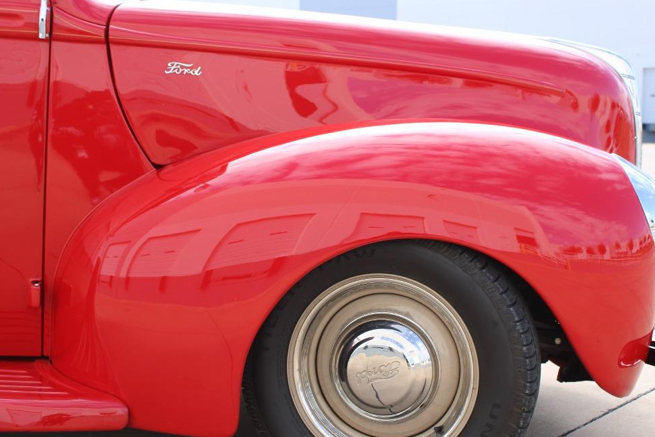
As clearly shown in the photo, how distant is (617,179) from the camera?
238 cm

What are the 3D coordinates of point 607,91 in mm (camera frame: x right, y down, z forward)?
(875, -395, 2802)

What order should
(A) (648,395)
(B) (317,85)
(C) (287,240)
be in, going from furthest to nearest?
(A) (648,395) → (B) (317,85) → (C) (287,240)

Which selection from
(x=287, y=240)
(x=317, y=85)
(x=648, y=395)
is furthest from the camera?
(x=648, y=395)

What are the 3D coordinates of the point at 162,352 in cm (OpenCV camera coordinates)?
(-43, 35, 233)

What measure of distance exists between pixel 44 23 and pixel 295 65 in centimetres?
72

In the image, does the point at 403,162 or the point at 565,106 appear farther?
the point at 565,106

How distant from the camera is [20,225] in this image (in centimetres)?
258

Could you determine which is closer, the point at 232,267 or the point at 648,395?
the point at 232,267

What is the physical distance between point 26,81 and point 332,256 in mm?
1023

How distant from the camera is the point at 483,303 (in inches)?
89.5

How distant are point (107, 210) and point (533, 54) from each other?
136 cm

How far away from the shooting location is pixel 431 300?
2344 millimetres

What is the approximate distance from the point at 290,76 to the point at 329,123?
0.18 meters

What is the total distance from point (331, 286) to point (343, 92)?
65 cm

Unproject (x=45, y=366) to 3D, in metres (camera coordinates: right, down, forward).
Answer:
(-0.79, 0.41, 2.53)

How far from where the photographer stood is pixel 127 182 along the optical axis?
260 centimetres

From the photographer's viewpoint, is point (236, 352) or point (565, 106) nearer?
point (236, 352)

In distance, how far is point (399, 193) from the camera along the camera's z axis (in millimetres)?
2273

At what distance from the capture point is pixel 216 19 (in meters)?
2.68

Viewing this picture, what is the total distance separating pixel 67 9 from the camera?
103 inches

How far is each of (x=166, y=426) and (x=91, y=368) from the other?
25 centimetres

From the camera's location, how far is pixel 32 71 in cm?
256
